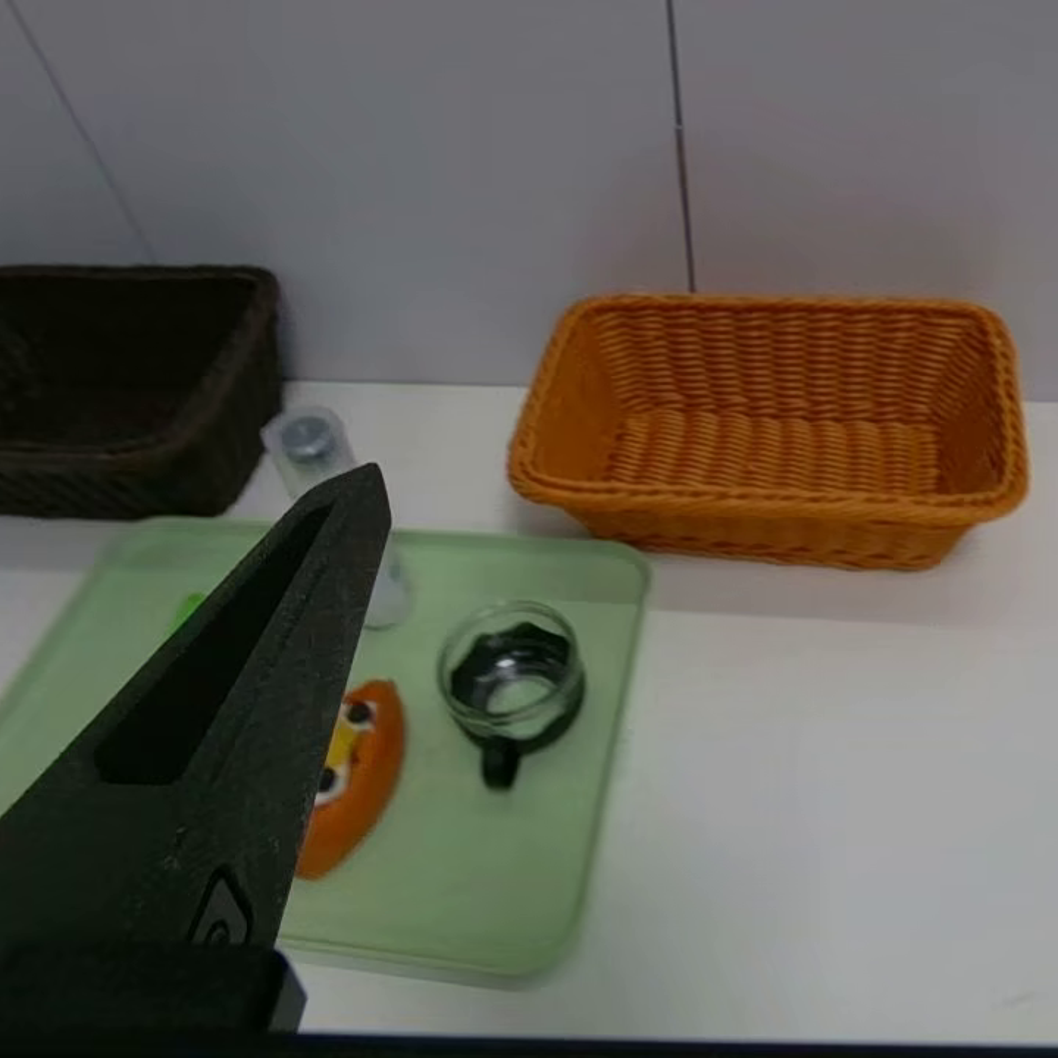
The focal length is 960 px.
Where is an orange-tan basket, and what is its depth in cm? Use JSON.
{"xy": [776, 425], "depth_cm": 67.3}
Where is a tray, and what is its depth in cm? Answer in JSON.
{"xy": [542, 880], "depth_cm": 47.1}
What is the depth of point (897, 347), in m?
0.628
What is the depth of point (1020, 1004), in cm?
41.5
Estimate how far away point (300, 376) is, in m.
0.765
